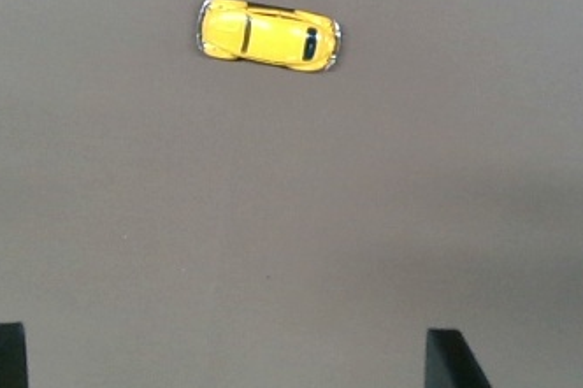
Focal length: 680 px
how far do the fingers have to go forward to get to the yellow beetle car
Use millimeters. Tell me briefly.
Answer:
370 mm from the fingertips.
